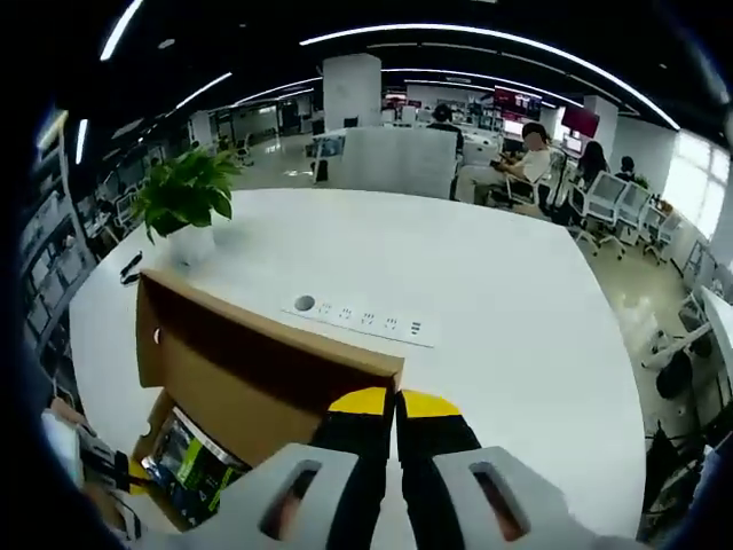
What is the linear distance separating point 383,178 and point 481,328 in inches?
28.83

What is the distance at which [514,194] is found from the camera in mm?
2121

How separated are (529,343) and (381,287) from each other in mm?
306

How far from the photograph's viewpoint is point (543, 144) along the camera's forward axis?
1.696 meters

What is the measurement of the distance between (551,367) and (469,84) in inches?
216.32

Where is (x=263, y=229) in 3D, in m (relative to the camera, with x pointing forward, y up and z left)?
(0.685, 0.161, 0.384)

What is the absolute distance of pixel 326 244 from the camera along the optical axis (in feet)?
1.971

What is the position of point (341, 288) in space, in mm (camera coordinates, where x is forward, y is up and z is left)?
(479, -16, 86)

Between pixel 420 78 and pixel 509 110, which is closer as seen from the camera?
pixel 509 110

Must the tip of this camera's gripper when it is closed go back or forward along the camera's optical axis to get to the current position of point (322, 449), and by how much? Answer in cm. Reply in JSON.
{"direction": "back", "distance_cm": 7.1}

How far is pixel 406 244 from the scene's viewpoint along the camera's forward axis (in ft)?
1.961

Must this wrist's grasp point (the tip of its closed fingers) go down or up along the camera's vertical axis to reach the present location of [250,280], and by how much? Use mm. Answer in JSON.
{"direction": "up", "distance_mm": 56}

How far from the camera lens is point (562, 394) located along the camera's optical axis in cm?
27.9

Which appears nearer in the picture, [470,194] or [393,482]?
[393,482]

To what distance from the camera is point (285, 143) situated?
15.769ft

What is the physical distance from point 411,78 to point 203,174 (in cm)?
539.4

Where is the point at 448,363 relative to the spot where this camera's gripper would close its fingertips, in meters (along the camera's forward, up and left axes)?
(0.220, -0.073, -0.087)

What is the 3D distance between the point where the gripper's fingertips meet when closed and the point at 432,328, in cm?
28.5

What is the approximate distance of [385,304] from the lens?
0.445 metres

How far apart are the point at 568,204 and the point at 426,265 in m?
3.213

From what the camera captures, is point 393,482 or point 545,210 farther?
point 545,210

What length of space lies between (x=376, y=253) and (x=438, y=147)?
1.770 ft

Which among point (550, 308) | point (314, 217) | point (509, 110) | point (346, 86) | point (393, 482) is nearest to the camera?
point (393, 482)

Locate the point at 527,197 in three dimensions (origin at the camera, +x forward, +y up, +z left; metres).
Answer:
(2.057, 0.853, -1.469)

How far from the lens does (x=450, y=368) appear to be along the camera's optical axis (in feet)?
1.121

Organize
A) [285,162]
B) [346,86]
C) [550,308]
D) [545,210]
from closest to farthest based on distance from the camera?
[550,308] → [545,210] → [346,86] → [285,162]

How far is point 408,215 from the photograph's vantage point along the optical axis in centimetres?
71.9
